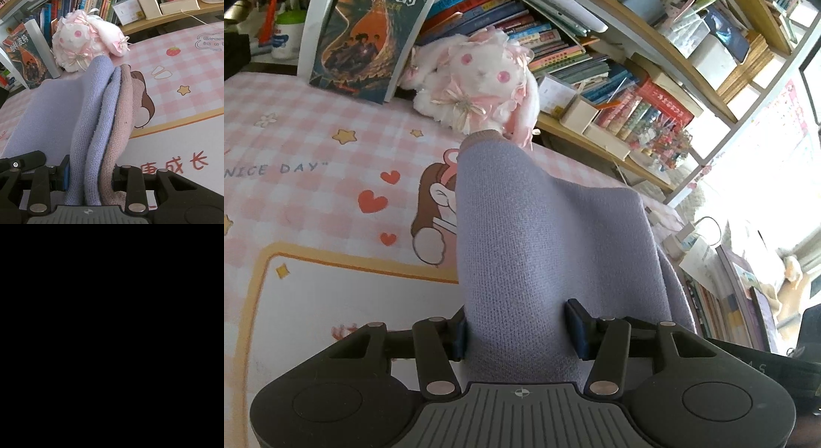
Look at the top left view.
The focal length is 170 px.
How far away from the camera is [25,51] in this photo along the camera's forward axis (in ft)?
1.616

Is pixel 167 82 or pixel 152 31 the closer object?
pixel 167 82

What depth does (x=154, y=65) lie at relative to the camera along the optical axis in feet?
1.224

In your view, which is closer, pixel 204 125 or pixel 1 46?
pixel 204 125

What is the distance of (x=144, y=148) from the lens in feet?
0.834

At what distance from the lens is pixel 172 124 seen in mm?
260

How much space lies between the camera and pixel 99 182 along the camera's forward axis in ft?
0.325

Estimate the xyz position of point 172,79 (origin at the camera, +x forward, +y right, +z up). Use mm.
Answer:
(320, 125, 65)

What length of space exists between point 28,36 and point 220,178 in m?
0.590

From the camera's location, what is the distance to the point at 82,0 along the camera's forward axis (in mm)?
455

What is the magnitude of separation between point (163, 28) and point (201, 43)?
17.1 cm

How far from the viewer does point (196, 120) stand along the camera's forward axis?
243 mm

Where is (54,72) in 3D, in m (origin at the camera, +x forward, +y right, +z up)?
(0.530, -0.190, 0.135)

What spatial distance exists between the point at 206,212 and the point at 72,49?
0.473 metres

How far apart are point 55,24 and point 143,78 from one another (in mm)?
381

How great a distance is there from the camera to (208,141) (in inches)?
8.39

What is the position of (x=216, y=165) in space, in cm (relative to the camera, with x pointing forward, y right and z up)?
(18.7, 14.4, -6.9)

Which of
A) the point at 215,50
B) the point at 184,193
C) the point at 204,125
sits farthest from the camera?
the point at 215,50

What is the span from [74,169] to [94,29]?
0.397 meters

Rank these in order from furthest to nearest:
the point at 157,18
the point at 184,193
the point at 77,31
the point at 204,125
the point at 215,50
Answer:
the point at 157,18 → the point at 77,31 → the point at 215,50 → the point at 204,125 → the point at 184,193

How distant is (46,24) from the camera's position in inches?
20.57

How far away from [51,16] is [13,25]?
300mm
